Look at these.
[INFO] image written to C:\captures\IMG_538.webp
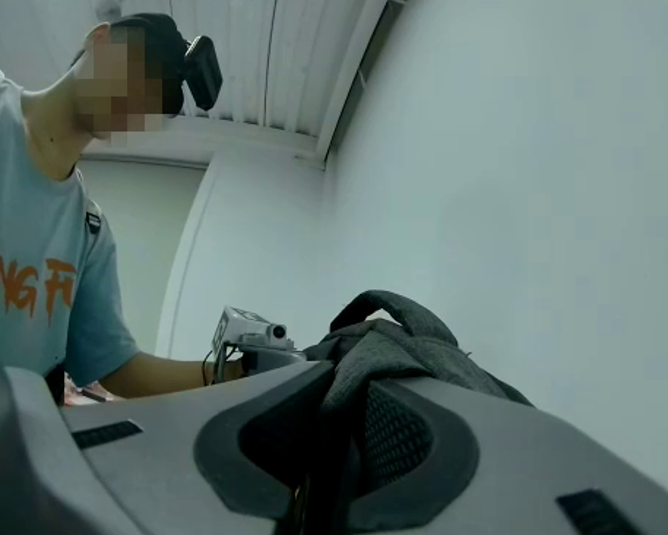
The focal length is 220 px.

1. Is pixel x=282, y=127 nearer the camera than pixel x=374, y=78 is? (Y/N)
N
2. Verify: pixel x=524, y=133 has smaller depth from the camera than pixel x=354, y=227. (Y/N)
Y
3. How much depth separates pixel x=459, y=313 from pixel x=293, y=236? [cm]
135.5 cm
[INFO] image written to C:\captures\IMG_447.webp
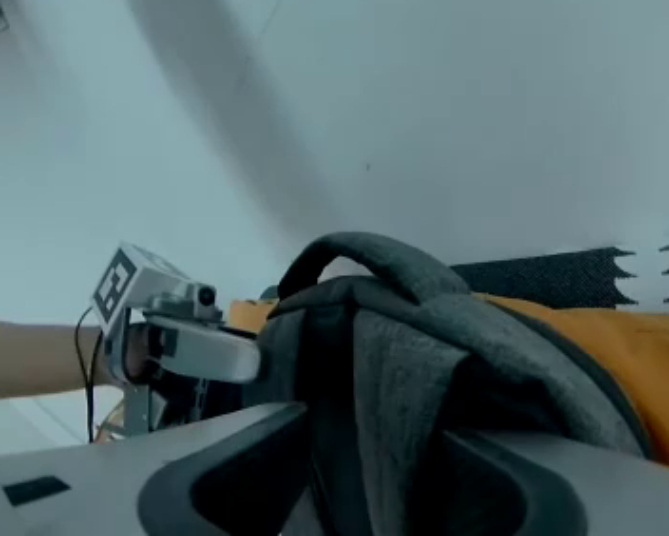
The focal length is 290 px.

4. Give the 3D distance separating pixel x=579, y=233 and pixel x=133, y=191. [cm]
118.5 cm
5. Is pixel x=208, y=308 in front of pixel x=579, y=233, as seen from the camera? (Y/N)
N
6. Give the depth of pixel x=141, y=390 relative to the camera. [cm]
18.3 cm
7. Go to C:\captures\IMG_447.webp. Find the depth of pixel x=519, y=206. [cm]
20.6 cm
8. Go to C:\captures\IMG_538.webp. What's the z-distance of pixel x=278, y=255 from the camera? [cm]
168.3 cm
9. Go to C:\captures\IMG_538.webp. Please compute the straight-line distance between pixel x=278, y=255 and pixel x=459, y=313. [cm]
146.1 cm
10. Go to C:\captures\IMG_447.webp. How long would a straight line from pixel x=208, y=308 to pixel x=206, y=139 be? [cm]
33.2 cm
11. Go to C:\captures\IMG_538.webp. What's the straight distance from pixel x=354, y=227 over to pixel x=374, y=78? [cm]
107.3 cm
